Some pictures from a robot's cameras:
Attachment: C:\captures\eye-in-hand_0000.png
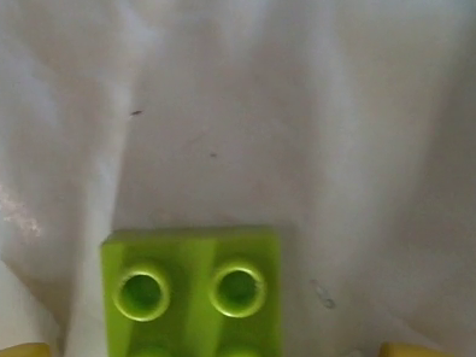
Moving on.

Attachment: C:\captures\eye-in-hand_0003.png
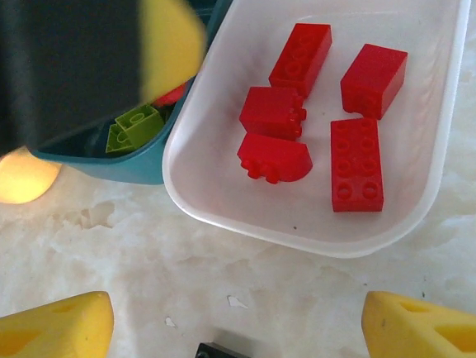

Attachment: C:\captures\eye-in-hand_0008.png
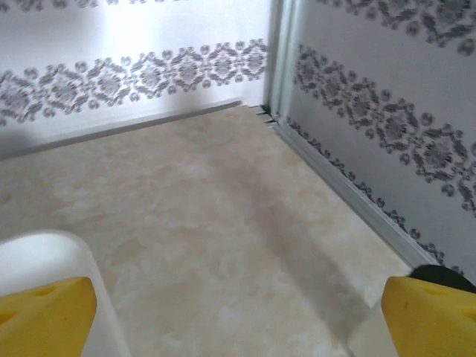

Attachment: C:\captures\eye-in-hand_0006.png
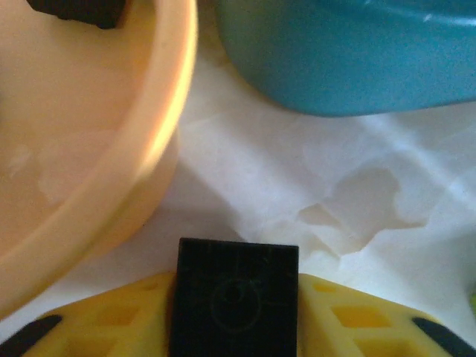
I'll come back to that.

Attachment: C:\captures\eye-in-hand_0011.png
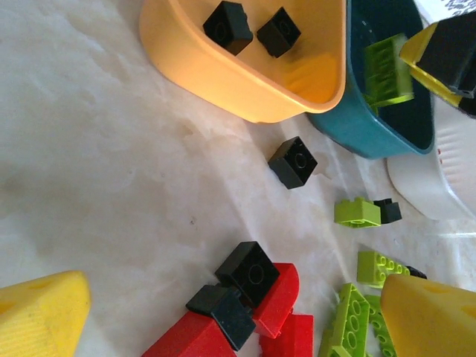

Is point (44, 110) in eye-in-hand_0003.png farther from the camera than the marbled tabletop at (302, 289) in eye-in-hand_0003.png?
no
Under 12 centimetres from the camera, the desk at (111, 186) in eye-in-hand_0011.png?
no
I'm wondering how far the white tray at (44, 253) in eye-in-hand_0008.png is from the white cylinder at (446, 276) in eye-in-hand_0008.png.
around 28.7 centimetres
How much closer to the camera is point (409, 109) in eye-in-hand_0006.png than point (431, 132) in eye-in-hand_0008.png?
20.8 centimetres
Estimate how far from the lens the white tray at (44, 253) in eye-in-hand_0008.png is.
around 23.5 centimetres
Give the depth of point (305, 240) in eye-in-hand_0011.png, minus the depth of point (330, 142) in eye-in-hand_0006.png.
15.5 centimetres
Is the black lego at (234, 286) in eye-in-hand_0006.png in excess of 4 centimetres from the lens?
yes
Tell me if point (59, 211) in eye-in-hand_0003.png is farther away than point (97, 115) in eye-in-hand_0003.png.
yes
